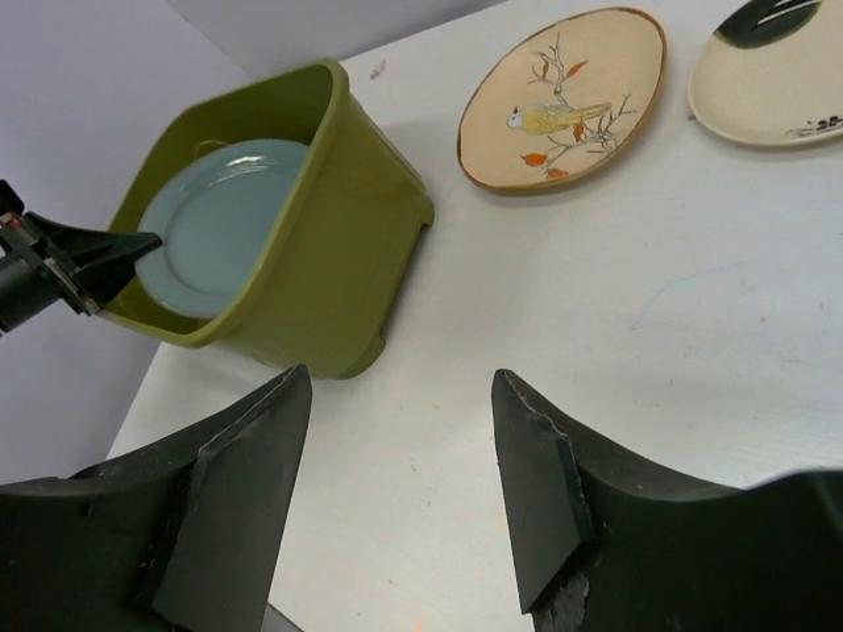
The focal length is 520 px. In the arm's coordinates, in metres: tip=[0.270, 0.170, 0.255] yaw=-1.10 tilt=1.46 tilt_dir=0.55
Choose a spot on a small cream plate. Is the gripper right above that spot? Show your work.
Small cream plate: pixel (777, 73)
Where the gripper would land: (640, 515)
Error right in the image: about 0.163 m
Error up in the image: about 0.285 m
Image right, in the arm's axes = (cos(yaw), sin(yaw)) = (cos(-1.10), sin(-1.10)) = (0.454, -0.891)
Image up, in the arm's axes = (-sin(yaw), cos(yaw)) = (0.891, 0.454)
Move = error right * image right + error up * image up = 0.163 * (0.454, -0.891) + 0.285 * (0.891, 0.454) = (0.328, -0.016) m
Target = tip + move = (0.270, 0.170) + (0.328, -0.016) = (0.598, 0.154) m
Distance to move = sqrt(0.328^2 + (-0.016)^2) = 0.328 m
Lined up (within 0.02 m)? 0.328 >= 0.02, so no
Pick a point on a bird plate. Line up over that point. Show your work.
Bird plate: pixel (563, 99)
Where the gripper would land: (640, 515)
Error right in the image: about 0.016 m (measured in the arm's xy plane; from this camera angle, the point appears left of the landing spot)
Error up in the image: about 0.363 m
Image right, in the arm's axes = (cos(yaw), sin(yaw)) = (cos(-1.10), sin(-1.10)) = (0.454, -0.891)
Image up, in the arm's axes = (-sin(yaw), cos(yaw)) = (0.891, 0.454)
Move = error right * image right + error up * image up = 0.016 * (0.454, -0.891) + 0.363 * (0.891, 0.454) = (0.331, 0.151) m
Target = tip + move = (0.270, 0.170) + (0.331, 0.151) = (0.601, 0.321) m
Distance to move = sqrt(0.331^2 + 0.151^2) = 0.364 m
Lined up to begin with (within 0.02 m)? 0.364 >= 0.02, so no
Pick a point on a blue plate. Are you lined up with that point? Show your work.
Blue plate: pixel (217, 224)
Where the gripper would land: (640, 515)
Error right in the image: about -0.305 m
Error up in the image: about 0.287 m
Image right, in the arm's axes = (cos(yaw), sin(yaw)) = (cos(-1.10), sin(-1.10)) = (0.454, -0.891)
Image up, in the arm's axes = (-sin(yaw), cos(yaw)) = (0.891, 0.454)
Move = error right * image right + error up * image up = -0.305 * (0.454, -0.891) + 0.287 * (0.891, 0.454) = (0.117, 0.402) m
Target = tip + move = (0.270, 0.170) + (0.117, 0.402) = (0.387, 0.572) m
Distance to move = sqrt(0.117^2 + 0.402^2) = 0.419 m
Lined up (within 0.02 m)? 0.419 >= 0.02, so no
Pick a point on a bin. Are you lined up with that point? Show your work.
Bin: pixel (316, 263)
Where the gripper would land: (640, 515)
Error right in the image: about -0.180 m
Error up in the image: about 0.196 m
Image right, in the arm's axes = (cos(yaw), sin(yaw)) = (cos(-1.10), sin(-1.10)) = (0.454, -0.891)
Image up, in the arm's axes = (-sin(yaw), cos(yaw)) = (0.891, 0.454)
Move = error right * image right + error up * image up = -0.180 * (0.454, -0.891) + 0.196 * (0.891, 0.454) = (0.093, 0.249) m
Target = tip + move = (0.270, 0.170) + (0.093, 0.249) = (0.363, 0.419) m
Distance to move = sqrt(0.093^2 + 0.249^2) = 0.266 m
Lined up (within 0.02 m)? 0.266 >= 0.02, so no
